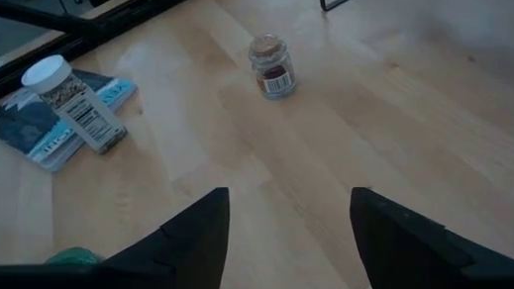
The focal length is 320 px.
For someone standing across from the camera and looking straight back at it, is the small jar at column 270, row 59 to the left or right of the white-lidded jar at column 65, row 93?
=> left
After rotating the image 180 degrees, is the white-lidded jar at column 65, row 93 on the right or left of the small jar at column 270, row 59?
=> right
